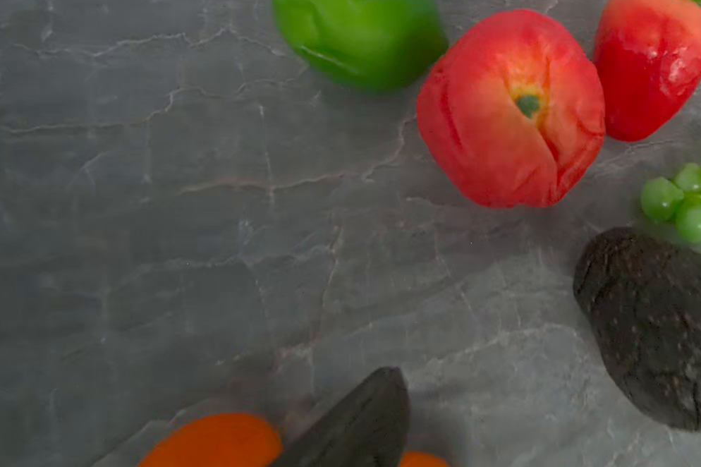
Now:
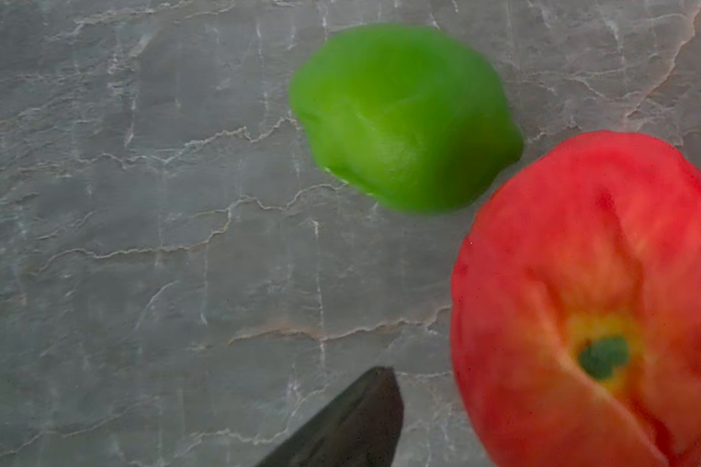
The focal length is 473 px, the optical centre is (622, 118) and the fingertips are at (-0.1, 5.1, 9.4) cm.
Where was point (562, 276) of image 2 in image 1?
[509, 60]
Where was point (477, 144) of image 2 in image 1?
[422, 39]
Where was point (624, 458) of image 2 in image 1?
[536, 158]
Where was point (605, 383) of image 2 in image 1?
[528, 117]
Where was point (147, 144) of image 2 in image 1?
[70, 40]
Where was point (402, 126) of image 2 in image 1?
[376, 15]
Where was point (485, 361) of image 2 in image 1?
[463, 102]
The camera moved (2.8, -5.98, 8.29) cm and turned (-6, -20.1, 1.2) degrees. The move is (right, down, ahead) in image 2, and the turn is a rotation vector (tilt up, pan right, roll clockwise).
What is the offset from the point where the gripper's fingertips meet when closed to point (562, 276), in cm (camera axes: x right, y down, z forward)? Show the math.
In image 1: (509, 60)
Lens distortion: small
Corrected for the turn = (509, 60) rotated by (6, 20.1, -1.2) degrees = (675, 11)
Shift in y = 11 - 276 = -265 px
Pixels from centre = 11 - 118 = -107 px
Depth = (focal length * move down - pixels from centre * move ahead) / shift = (473 * (-5.98) - (-107) * 8.29) / (-265) = (-2828.54 - (-887.03)) / (-265) = -1941.51 / (-265) = 7.3 cm
Right of the camera = (x - centre x) * depth / focal length = (562 - 622) * 7.3 / 473 = -0.9 cm
Down from the camera = (y - centre y) * depth / focal length = (276 - 118) * 7.3 / 473 = 2.4 cm
From the fingertips = (right, down, depth) - fingertips = (-0.9, 2.4, 7.3) - (-0.1, 5.1, 9.4) = (-0.8, -2.7, -2.1) cm
Is that point where the fingertips would close? no
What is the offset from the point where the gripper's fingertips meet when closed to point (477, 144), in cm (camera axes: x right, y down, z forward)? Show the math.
In image 1: (422, 39)
Lens distortion: small
Corrected for the turn = (422, 39) rotated by (6, 20.1, -1.2) degrees = (595, -3)
Shift in y = -3 - 144 = -147 px
Pixels from centre = -3 - 118 = -121 px
Depth = (focal length * move down - pixels from centre * move ahead) / shift = (473 * (-5.98) - (-121) * 8.29) / (-147) = (-2828.54 - (-1003.09)) / (-147) = -1825.45 / (-147) = 12.4 cm
Right of the camera = (x - centre x) * depth / focal length = (477 - 622) * 12.4 / 473 = -3.8 cm
Down from the camera = (y - centre y) * depth / focal length = (144 - 118) * 12.4 / 473 = 0.7 cm
From the fingertips = (right, down, depth) - fingertips = (-3.8, 0.7, 12.4) - (-0.1, 5.1, 9.4) = (-3.7, -4.4, 3.0) cm
Is that point where the fingertips would close? no
